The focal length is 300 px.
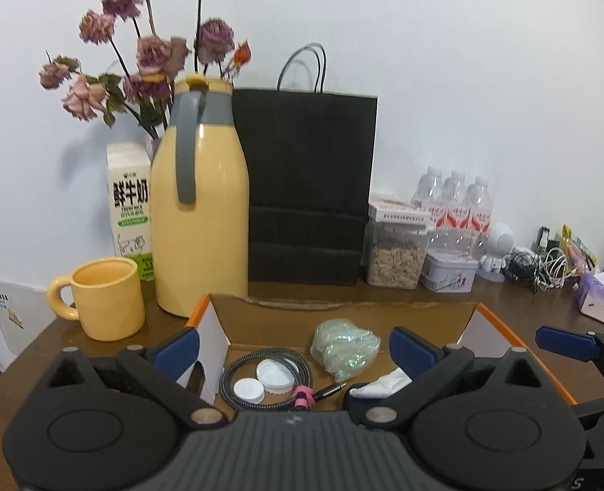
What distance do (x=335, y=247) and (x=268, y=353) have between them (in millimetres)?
255

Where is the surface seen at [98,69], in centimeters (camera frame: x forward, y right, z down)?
(47.7, -46.3, -41.2)

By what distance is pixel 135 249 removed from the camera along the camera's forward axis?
0.438m

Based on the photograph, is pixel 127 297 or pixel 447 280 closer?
pixel 127 297

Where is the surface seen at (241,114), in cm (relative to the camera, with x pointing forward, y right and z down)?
(45.5, -9.9, -21.8)

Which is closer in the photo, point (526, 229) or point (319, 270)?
point (319, 270)

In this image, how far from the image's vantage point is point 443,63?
1.687 feet

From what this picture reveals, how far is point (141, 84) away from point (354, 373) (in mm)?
454

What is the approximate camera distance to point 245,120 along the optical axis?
458mm

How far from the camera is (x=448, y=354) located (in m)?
0.093

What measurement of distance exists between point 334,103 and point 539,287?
64.8cm

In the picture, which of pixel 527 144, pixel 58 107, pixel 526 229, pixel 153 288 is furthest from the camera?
pixel 526 229

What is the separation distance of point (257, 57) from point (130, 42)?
0.303 m

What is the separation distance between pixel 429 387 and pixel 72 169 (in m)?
0.787

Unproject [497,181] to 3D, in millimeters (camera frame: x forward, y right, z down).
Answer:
(600, 475, -157)

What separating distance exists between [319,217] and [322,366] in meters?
0.256

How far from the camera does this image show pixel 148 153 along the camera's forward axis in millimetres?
429

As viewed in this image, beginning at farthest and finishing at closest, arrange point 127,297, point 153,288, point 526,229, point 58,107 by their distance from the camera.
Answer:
point 526,229 > point 58,107 > point 153,288 > point 127,297

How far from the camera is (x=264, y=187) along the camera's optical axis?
0.487 m

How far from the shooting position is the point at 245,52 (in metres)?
0.320

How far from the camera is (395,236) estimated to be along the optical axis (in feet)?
1.614

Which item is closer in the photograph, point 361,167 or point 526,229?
point 361,167

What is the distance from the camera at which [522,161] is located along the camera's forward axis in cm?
58.5
